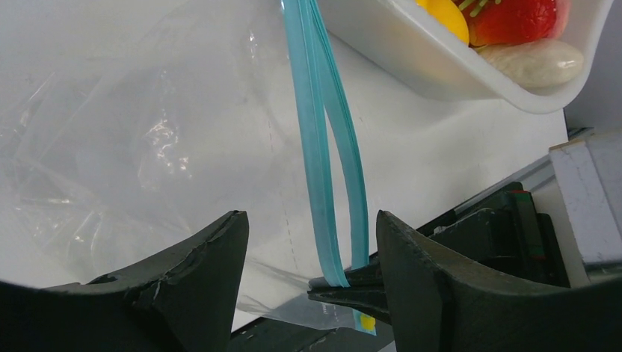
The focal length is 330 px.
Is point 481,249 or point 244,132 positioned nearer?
point 481,249

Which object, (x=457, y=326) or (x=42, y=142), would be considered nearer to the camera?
(x=457, y=326)

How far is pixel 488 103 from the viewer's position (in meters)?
0.466

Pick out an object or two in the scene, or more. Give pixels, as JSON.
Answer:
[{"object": "teal zipper", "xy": [316, 145]}]

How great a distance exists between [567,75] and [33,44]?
1.611 ft

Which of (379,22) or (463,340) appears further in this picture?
(379,22)

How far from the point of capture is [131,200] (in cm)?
31.1

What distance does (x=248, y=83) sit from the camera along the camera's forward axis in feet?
1.121

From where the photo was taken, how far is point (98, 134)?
0.297 metres

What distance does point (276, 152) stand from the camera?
0.358 metres

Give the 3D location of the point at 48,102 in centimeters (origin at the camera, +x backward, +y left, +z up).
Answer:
(-28.2, 22.9, 6.4)

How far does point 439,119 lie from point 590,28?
174 millimetres

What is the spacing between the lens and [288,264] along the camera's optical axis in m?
0.375

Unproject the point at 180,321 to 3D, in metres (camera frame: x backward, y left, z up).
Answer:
(-0.077, 0.031, -0.035)

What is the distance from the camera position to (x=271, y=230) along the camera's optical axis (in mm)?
364

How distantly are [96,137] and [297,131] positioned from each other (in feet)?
0.638

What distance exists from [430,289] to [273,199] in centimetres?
29.3

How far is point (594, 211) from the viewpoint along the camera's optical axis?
8.3 centimetres
